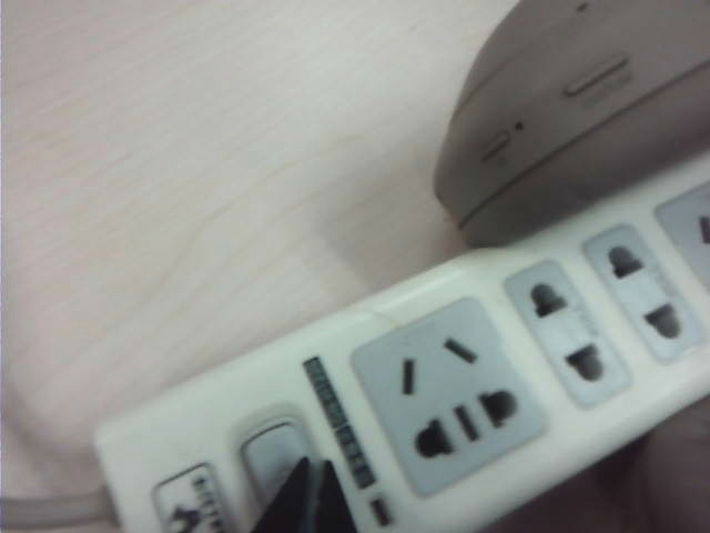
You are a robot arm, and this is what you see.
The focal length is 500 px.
### Copying the photo's arrangement of the button at (272, 454) and the off-white power strip onto a shelf, which side would the button at (272, 454) occupy, left or right?
A: right
B: left
B

### In a mirrored, selfie-style preview of this shot, which way from the off-white power strip is the button at (272, 454): left or right?
A: right
B: left
A

